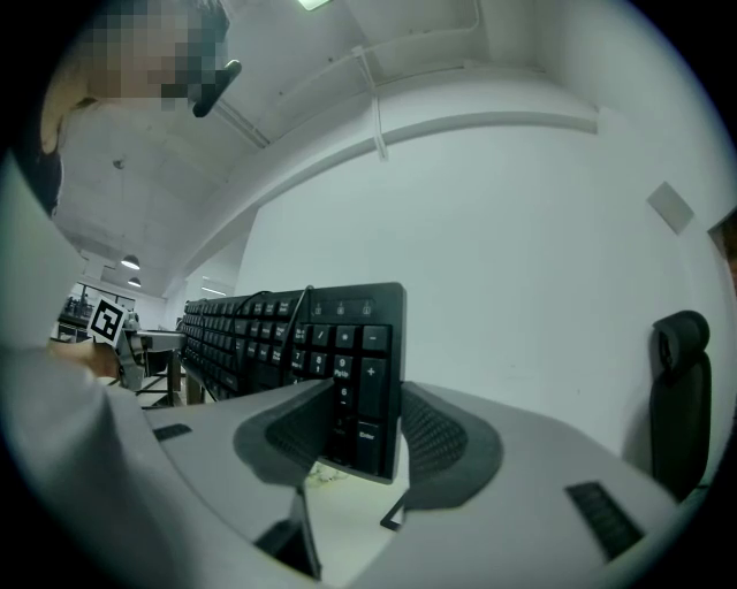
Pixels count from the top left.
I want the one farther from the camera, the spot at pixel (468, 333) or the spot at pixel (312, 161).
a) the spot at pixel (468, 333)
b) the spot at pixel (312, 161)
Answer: b) the spot at pixel (312, 161)
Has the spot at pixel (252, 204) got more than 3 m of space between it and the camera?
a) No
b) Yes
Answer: a) No
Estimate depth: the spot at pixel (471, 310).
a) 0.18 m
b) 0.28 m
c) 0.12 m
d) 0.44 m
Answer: d) 0.44 m
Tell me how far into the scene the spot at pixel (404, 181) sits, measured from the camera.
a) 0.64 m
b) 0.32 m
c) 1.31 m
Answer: a) 0.64 m
